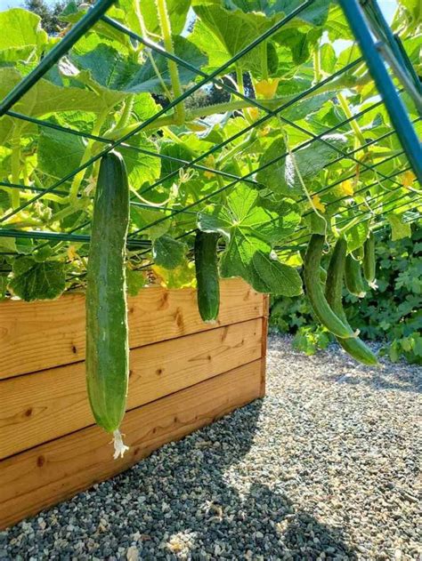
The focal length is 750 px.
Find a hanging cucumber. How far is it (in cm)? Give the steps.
Position in the image: (108, 301)
Edges: (113, 152), (116, 456)
Size in the image = √((116 − 113)² + (456 − 152)²) = 304 px
True size ≈ 29.7 cm
Distance from the camera = focal length × true size / size in the image = 750 × 29.7 / 304 = 73.3 cm
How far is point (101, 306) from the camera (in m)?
0.730
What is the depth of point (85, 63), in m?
0.774
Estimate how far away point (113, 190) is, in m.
0.741
